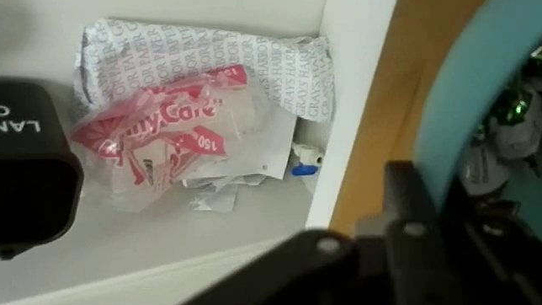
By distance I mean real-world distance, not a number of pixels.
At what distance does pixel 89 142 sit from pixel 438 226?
634mm

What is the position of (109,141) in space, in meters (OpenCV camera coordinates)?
(-0.181, -0.013, 0.707)

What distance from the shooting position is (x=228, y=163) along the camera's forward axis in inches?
35.51

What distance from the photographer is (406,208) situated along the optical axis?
13.7 centimetres

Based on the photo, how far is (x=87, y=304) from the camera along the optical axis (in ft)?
2.580

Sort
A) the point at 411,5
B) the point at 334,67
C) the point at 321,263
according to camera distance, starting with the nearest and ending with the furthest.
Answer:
the point at 321,263 < the point at 411,5 < the point at 334,67

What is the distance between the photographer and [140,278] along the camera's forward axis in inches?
32.46

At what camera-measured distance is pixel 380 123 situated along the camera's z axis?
273 millimetres

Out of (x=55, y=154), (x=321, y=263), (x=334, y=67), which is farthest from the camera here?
(x=334, y=67)

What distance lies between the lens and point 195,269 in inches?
33.69

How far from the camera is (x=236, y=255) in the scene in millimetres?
881

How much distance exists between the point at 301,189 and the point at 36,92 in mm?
443

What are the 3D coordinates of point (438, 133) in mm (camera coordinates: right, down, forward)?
(42, -5, 153)

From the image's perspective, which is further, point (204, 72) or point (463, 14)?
point (204, 72)

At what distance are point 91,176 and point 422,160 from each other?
60.9cm

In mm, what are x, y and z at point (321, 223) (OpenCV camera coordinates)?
(26, 36, 311)

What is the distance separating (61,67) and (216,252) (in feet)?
1.057

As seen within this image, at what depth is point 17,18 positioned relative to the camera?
701mm

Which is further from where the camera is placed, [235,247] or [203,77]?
[235,247]

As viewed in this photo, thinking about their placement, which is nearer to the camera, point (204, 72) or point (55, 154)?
point (55, 154)

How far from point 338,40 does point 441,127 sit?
71.9 centimetres

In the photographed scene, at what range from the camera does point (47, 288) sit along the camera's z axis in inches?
30.75

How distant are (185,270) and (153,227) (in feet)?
0.260
